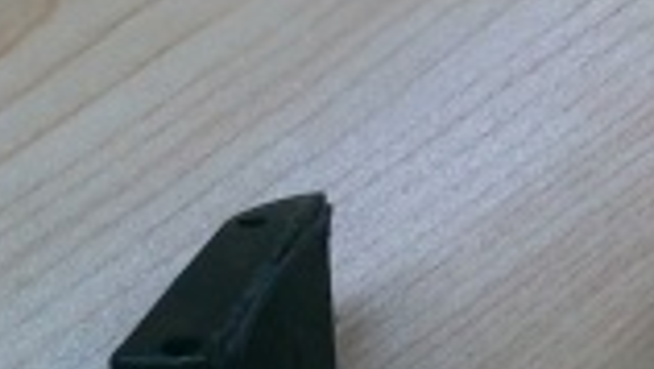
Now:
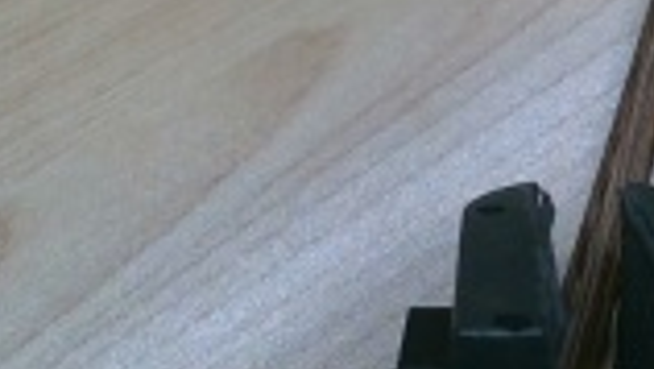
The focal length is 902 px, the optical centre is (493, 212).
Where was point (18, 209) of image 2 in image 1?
out of view
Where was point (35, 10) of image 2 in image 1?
out of view
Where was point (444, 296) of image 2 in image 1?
on the gripper
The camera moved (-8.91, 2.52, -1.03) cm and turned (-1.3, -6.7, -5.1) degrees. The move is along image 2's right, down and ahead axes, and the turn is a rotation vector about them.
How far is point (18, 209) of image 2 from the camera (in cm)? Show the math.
Match in image 1: out of view, so can't triangulate
Estimated depth ~ 11.9 cm
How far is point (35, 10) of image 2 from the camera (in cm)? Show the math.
Match in image 1: out of view, so can't triangulate
Estimated depth ~ 13.0 cm
